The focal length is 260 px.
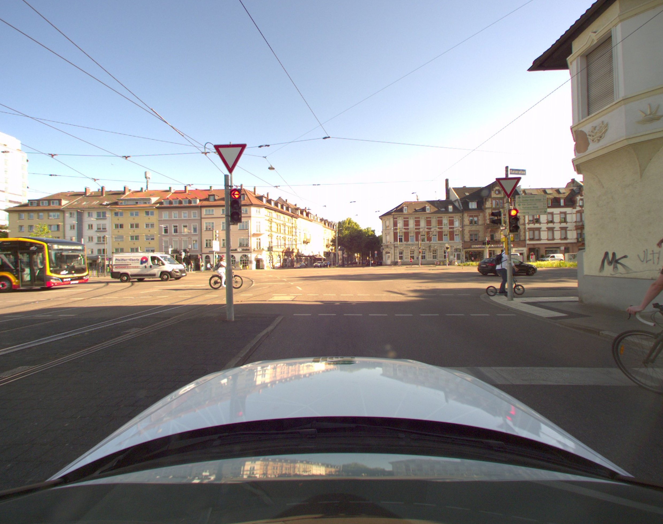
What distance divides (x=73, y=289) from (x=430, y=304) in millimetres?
20469

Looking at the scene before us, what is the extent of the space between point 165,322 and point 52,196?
88.4 m

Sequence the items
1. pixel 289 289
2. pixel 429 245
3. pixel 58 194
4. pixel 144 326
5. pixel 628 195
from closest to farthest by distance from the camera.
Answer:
pixel 144 326 < pixel 628 195 < pixel 289 289 < pixel 429 245 < pixel 58 194

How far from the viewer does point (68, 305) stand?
9.27 metres

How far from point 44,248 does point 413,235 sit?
55198 millimetres

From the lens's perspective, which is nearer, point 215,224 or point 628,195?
point 628,195

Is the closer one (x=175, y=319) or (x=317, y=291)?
(x=175, y=319)

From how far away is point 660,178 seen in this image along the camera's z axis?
227 inches

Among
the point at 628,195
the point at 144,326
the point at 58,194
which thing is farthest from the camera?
the point at 58,194

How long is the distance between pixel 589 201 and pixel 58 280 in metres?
25.8

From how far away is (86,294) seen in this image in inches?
490

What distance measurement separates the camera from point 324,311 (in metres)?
7.50

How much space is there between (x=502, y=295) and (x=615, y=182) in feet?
15.7

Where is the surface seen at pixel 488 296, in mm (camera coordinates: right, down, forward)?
(6087, 1309, 10106)

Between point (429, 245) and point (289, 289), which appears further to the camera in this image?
point (429, 245)

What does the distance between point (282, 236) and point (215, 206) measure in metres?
17.4

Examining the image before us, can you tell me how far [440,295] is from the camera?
10435 mm

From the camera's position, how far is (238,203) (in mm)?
6274

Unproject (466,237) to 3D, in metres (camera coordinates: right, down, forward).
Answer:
(29.73, -5.35, 57.26)

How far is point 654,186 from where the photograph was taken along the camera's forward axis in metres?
5.88

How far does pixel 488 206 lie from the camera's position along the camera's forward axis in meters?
56.5

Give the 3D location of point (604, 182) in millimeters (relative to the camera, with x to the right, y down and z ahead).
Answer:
(7266, -2076, 6920)

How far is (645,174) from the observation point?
602 cm
